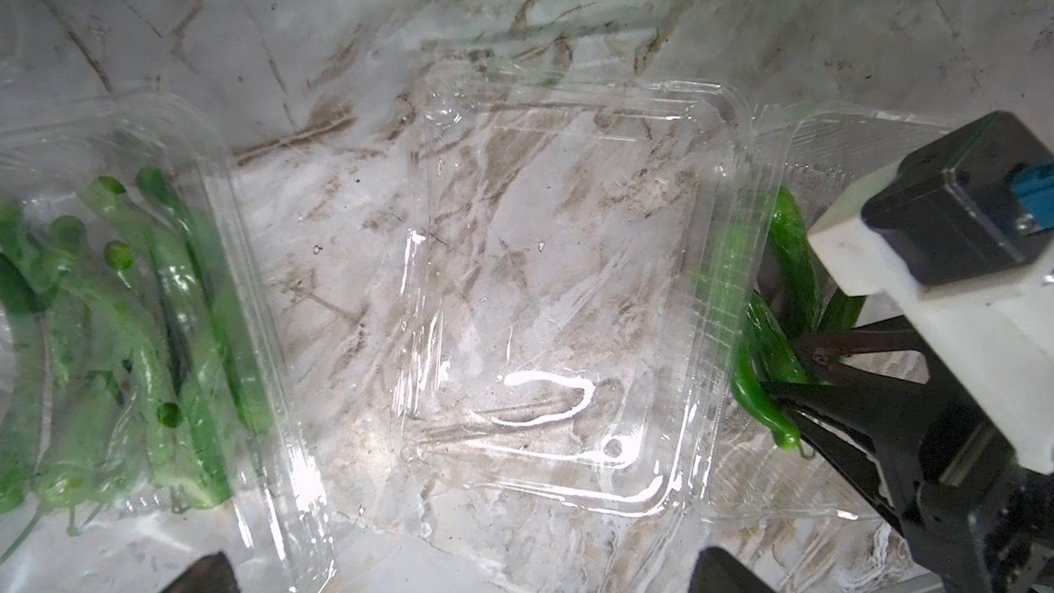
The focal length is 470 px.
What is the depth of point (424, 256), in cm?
21.4
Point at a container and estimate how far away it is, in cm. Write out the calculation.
Position in the image: (581, 189)
Edges: (562, 500), (605, 81)
Size in the image = √((605 - 562)² + (500 - 81)²) = 421 px
Physical size ≈ 20.1 cm
Distance = focal length × physical size / size in the image = 470 × 20.1 / 421 = 22.4 cm
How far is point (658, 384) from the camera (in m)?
0.25
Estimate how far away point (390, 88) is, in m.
0.20
